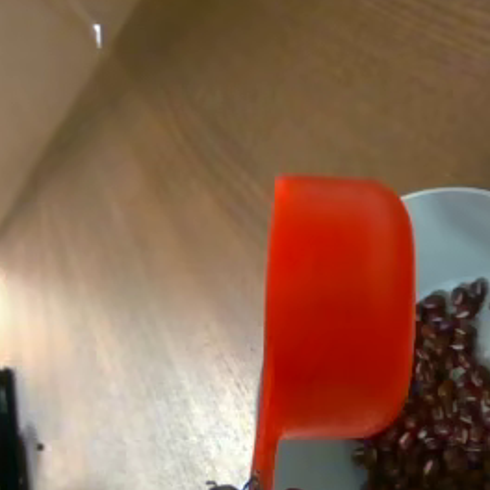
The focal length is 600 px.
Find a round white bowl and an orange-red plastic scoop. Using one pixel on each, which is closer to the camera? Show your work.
Round white bowl: at (483, 236), depth ≈ 20.0 cm
Orange-red plastic scoop: at (342, 249), depth ≈ 10.1 cm
Depths: 10.1 < 20.0
Answer: orange-red plastic scoop
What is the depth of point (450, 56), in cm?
34.3
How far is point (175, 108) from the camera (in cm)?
60.4
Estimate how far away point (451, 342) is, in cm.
22.0
